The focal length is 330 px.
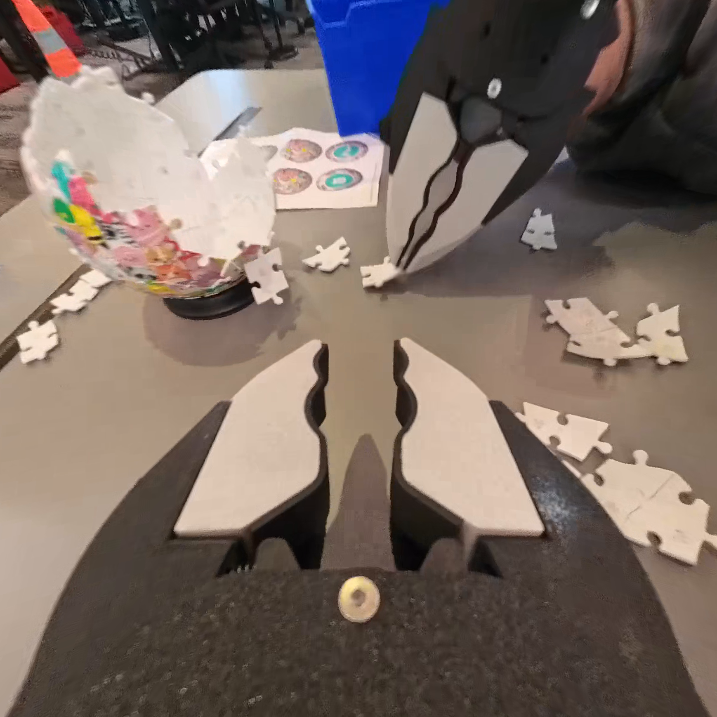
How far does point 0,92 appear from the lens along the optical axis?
9.353 ft

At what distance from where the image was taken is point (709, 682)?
11.3cm

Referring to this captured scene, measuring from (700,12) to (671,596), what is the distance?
30.3 centimetres

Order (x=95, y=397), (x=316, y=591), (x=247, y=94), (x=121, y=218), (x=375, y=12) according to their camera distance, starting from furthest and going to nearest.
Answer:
(x=247, y=94) > (x=375, y=12) > (x=95, y=397) > (x=121, y=218) > (x=316, y=591)

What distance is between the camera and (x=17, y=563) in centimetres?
16.5

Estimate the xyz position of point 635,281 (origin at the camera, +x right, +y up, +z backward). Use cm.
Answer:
(18.6, 5.1, -22.1)

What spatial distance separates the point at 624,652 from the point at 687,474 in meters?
0.160

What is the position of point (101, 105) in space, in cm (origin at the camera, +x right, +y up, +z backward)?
(-15.4, 15.1, -20.8)

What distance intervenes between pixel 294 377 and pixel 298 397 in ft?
0.033

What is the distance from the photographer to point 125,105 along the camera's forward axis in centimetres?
21.8

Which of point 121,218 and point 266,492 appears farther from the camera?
point 121,218

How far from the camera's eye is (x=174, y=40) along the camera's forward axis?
8.334 ft

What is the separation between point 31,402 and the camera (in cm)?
22.1

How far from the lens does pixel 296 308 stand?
242mm

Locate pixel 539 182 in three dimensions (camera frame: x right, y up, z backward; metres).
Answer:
(0.160, 0.154, -0.294)

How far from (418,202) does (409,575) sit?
7.85 inches

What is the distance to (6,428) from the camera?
0.694ft

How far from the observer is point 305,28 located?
2.983 metres

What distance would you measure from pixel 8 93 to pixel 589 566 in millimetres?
4548

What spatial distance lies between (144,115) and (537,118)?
24.2cm

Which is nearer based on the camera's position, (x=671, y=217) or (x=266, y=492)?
(x=266, y=492)

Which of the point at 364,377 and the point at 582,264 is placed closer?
the point at 364,377

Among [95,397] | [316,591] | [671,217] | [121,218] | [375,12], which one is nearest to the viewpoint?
[316,591]
